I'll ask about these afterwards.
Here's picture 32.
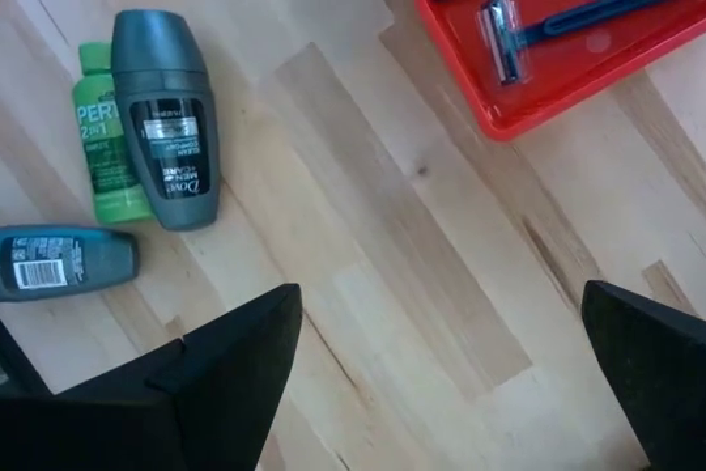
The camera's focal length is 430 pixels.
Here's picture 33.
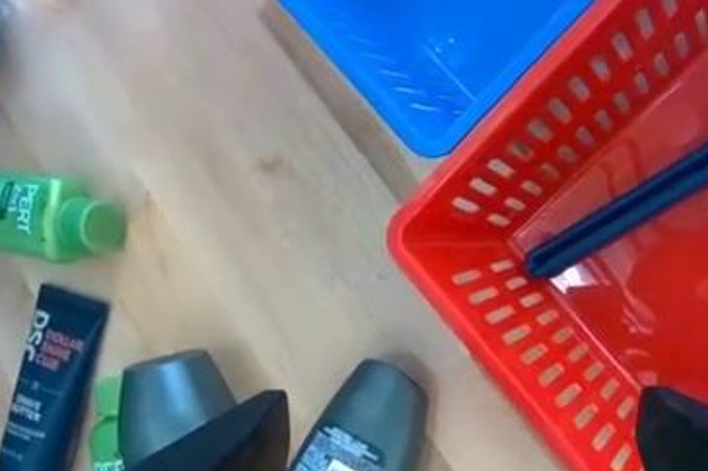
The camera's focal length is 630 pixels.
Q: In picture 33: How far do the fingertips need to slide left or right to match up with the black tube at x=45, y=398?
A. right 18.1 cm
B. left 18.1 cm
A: B. left 18.1 cm
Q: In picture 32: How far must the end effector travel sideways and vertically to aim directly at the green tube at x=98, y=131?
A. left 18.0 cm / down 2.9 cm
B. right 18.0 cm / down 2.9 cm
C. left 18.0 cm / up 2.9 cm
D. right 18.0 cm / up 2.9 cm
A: C. left 18.0 cm / up 2.9 cm
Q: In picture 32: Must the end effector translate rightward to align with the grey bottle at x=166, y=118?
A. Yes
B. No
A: B. No
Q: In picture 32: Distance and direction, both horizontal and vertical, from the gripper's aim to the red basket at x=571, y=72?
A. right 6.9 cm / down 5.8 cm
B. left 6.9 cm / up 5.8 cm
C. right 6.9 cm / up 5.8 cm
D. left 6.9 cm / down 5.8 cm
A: C. right 6.9 cm / up 5.8 cm
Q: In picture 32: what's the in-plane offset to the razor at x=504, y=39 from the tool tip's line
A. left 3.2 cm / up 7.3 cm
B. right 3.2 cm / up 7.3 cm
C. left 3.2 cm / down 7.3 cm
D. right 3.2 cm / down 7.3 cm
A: B. right 3.2 cm / up 7.3 cm
